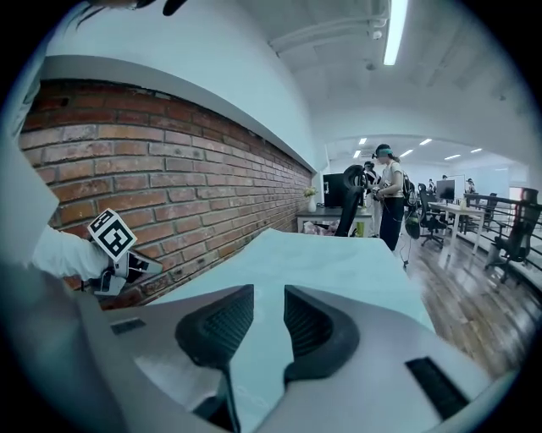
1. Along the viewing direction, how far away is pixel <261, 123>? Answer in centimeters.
64.5 cm
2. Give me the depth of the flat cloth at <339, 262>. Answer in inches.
15.0 in
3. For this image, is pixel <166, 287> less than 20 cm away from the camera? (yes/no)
No
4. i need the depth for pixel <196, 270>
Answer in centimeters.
48.9 cm
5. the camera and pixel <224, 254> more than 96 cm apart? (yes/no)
No
